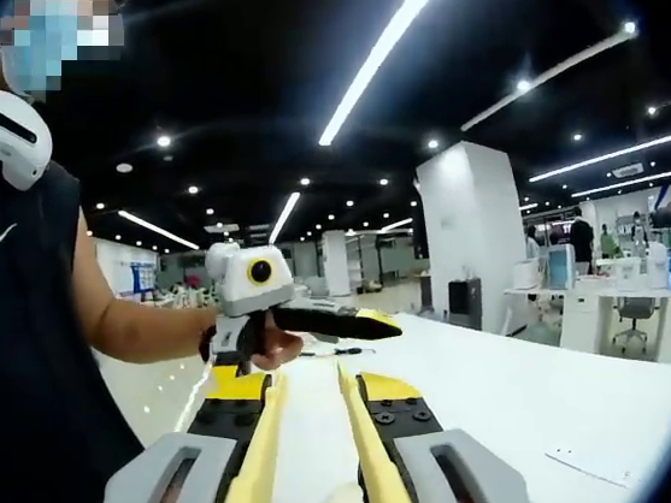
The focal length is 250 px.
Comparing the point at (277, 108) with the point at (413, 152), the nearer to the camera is the point at (277, 108).
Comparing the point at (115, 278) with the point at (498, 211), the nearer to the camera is the point at (498, 211).
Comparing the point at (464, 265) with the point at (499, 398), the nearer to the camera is the point at (499, 398).
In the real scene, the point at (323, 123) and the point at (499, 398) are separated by 9.4 feet, point to point.
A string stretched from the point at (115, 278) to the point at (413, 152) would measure 22.9 feet.
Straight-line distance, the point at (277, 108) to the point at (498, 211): 9.2 feet.
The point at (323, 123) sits 8.6 feet from the camera.
